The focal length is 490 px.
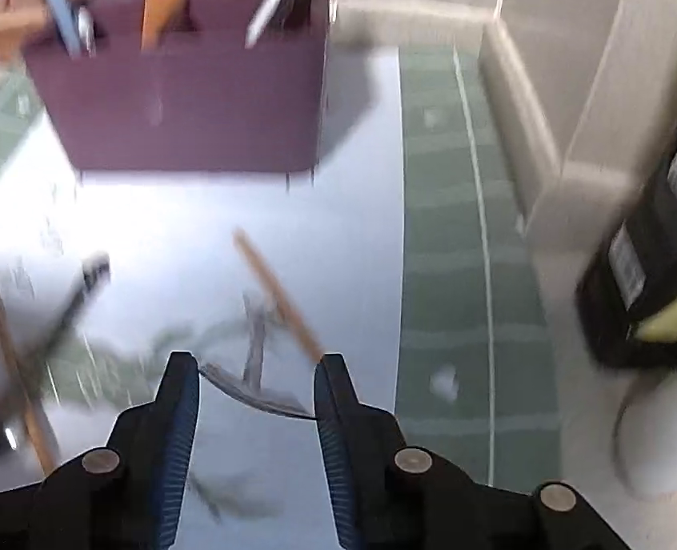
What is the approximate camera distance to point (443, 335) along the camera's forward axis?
0.827 ft

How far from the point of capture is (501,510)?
7.3 cm

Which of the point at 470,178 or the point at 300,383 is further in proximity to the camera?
the point at 470,178

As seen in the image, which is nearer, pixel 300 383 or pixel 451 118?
pixel 300 383

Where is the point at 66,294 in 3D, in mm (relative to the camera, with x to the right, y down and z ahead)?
(-158, 13, 257)

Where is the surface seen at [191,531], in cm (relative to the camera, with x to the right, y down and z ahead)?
(-6.0, 11.6, 19.1)

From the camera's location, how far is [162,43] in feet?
0.749

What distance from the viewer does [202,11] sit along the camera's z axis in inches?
11.12

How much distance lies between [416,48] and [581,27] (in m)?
0.189

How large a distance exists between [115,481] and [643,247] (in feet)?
0.763

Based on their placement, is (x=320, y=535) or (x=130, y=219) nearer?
(x=320, y=535)

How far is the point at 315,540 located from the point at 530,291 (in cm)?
16.5

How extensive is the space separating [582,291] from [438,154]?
0.428ft

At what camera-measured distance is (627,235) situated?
0.218 metres

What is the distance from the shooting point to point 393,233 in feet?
0.960

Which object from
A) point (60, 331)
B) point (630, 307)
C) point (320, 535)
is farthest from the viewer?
point (60, 331)

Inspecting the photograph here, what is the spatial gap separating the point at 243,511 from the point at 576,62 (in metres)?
0.285

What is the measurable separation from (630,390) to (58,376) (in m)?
0.315

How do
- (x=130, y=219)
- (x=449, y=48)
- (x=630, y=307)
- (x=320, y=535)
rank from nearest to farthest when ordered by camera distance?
(x=320, y=535) → (x=630, y=307) → (x=130, y=219) → (x=449, y=48)

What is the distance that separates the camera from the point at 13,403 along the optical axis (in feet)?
0.696

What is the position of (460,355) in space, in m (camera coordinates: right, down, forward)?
(0.063, 0.041, 0.244)

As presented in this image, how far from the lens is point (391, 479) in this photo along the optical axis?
0.078m

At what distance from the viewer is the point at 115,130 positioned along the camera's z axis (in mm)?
277
